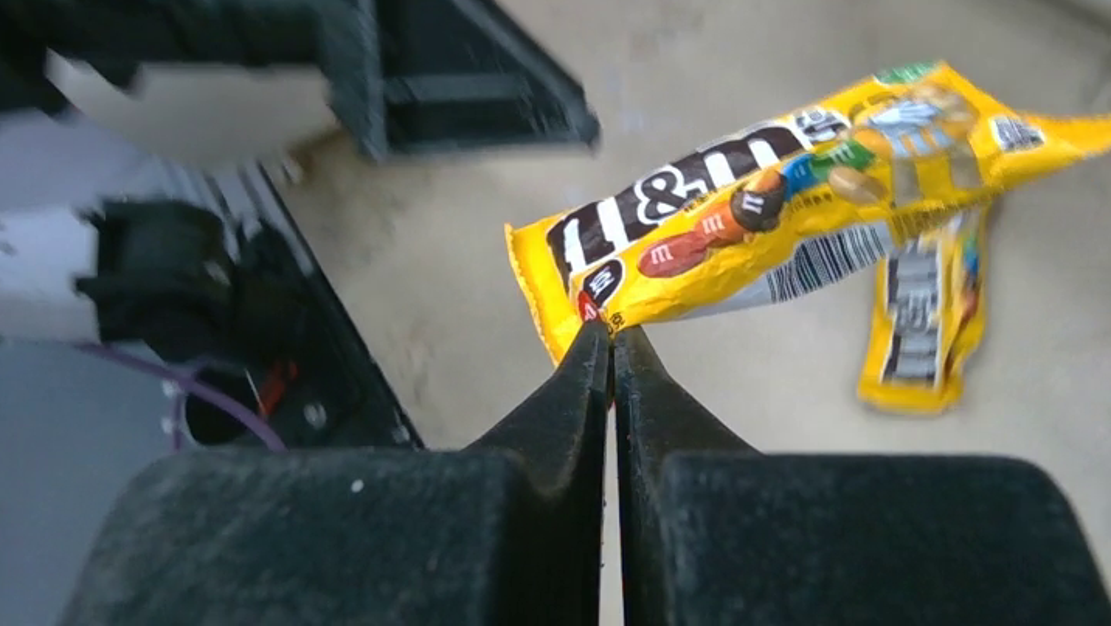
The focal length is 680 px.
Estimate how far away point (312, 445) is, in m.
0.460
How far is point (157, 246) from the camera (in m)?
0.390
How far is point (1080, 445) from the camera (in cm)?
31.3
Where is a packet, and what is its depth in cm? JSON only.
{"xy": [792, 202], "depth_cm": 15.3}
